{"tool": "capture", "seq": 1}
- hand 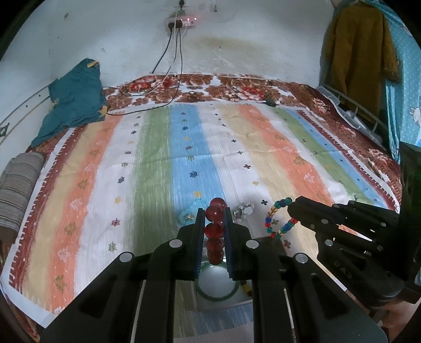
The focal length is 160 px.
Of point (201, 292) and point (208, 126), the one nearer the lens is point (201, 292).
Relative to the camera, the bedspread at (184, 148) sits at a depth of 47.3 cm.
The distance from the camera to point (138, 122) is 56.7 cm.
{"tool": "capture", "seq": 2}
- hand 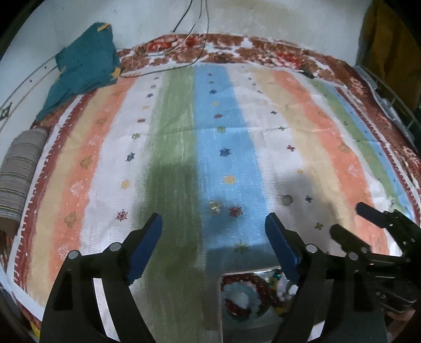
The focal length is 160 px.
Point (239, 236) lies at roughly 22.5 cm from the camera.
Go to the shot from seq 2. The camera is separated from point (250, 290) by 17.4 cm.
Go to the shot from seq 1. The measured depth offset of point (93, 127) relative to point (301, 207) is 39.5 cm.
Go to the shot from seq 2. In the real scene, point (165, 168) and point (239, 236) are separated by 17.1 cm, point to point.
